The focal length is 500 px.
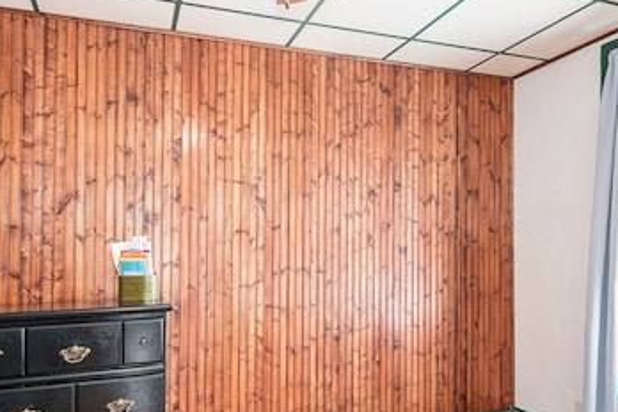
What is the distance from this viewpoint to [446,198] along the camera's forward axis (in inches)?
143

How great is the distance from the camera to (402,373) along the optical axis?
3388 millimetres

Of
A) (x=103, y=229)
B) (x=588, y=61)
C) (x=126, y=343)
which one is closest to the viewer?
(x=126, y=343)

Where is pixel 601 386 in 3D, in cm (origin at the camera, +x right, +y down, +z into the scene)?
(172, 107, 294)

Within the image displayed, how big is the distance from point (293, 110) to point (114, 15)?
3.82 feet

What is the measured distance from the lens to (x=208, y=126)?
9.84 ft

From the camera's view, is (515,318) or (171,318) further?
(515,318)

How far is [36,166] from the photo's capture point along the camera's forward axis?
265 centimetres

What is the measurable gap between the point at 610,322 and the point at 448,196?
1.28m

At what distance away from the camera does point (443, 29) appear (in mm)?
2957

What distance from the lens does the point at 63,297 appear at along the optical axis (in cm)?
264

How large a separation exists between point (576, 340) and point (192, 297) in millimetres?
2474

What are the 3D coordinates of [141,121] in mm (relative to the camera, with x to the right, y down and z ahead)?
(-973, -481, 2859)

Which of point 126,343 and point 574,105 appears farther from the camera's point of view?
point 574,105

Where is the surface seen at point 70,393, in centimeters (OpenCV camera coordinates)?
(-107, 84, 214)

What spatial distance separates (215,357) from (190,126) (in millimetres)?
1389

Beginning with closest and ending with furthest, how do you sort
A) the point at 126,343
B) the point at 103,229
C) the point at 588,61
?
the point at 126,343 → the point at 103,229 → the point at 588,61

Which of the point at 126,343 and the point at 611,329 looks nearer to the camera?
the point at 126,343

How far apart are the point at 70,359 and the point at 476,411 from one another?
2.83 metres

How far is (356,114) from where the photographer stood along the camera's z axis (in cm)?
338

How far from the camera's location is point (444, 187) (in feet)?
11.9

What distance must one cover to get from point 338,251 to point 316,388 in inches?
35.0

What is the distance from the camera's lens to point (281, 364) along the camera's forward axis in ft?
10.0
